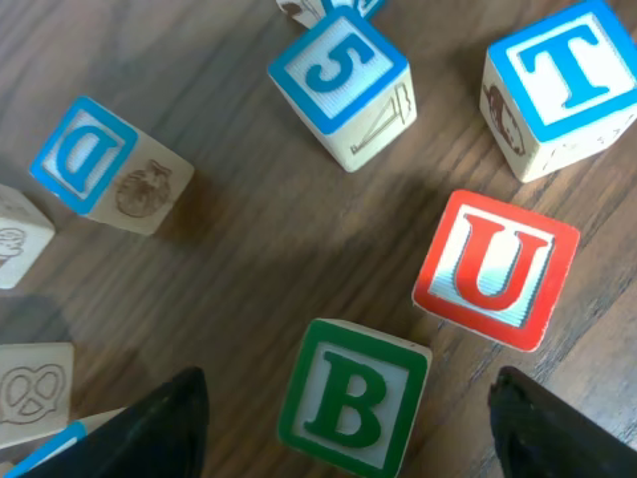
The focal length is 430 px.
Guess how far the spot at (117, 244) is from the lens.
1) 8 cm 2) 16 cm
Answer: 2)
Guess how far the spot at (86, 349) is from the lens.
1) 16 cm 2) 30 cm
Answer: 1)
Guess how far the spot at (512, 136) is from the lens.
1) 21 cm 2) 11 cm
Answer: 2)
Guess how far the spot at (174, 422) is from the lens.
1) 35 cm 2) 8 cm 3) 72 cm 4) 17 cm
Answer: 2)
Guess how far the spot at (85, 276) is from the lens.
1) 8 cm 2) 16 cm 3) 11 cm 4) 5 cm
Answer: 2)
